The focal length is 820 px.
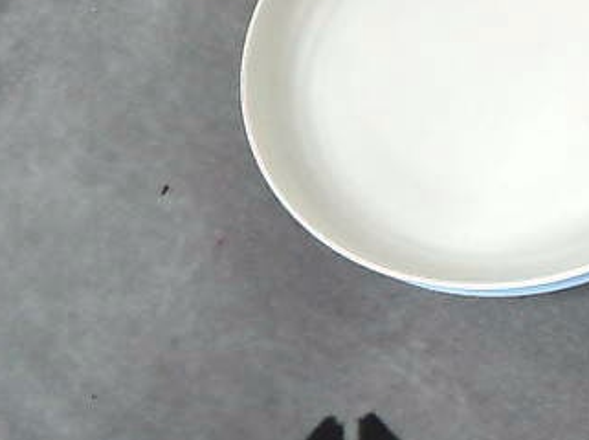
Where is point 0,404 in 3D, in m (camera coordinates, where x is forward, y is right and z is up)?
(0.385, -0.133, -0.084)

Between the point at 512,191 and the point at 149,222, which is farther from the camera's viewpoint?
the point at 149,222

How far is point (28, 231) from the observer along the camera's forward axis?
415mm

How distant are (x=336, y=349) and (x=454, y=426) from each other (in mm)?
57

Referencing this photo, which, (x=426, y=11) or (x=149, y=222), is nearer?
(x=426, y=11)

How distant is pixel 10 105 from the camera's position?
45.1cm

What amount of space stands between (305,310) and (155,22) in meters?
0.180

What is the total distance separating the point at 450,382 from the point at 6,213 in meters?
0.242

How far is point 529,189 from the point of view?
316mm

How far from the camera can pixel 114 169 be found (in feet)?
1.339

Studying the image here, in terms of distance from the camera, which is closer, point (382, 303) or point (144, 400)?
point (382, 303)

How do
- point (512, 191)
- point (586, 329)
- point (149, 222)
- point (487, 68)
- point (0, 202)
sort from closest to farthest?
point (586, 329) < point (512, 191) < point (487, 68) < point (149, 222) < point (0, 202)

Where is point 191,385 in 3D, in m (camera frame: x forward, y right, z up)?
(0.350, -0.043, -0.070)

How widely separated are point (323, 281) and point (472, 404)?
81 mm

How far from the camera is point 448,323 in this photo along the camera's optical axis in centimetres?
31.8

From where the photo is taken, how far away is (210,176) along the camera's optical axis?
38.6 centimetres

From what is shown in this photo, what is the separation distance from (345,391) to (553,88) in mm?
147

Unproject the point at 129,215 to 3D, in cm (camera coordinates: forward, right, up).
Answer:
(39.5, -7.7, 0.2)

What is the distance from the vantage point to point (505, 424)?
294 millimetres

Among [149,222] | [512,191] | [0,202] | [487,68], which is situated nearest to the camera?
[512,191]

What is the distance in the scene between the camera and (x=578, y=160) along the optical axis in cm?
31.2

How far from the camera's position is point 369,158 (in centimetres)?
34.8

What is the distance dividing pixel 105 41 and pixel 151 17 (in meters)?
0.028
